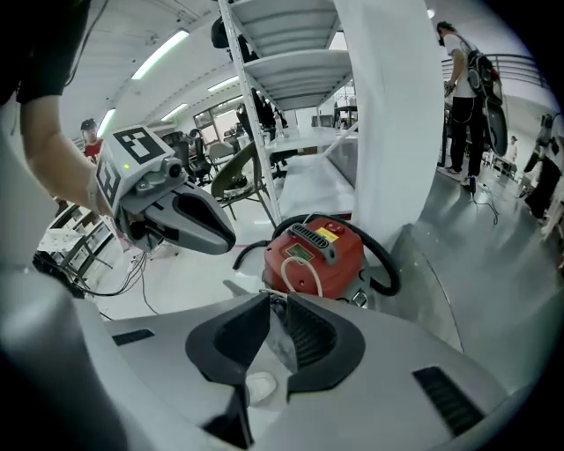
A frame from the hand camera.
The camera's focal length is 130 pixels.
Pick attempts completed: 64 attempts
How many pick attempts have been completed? 64 attempts
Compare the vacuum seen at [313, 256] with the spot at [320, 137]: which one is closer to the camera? The vacuum seen at [313, 256]
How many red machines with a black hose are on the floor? There is one red machine with a black hose.
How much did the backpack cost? The photo can't show what the backpack cost.
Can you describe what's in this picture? It's a fisheye view of a bright indoor workspace, with gripper jaws in front, a red machine with a black hose, metal shelving, another hand-held gripper and some people in the background.
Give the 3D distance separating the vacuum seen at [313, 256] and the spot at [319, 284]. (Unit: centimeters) About 8.0 centimetres
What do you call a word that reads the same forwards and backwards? A word that reads the same both ways is called a palindrome.
